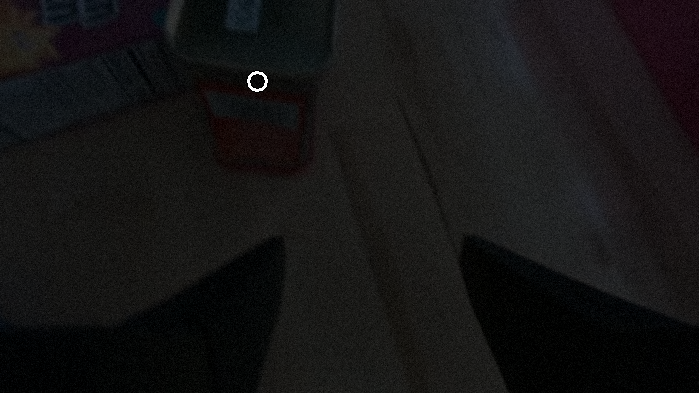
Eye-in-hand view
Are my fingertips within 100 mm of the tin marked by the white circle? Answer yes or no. Yes
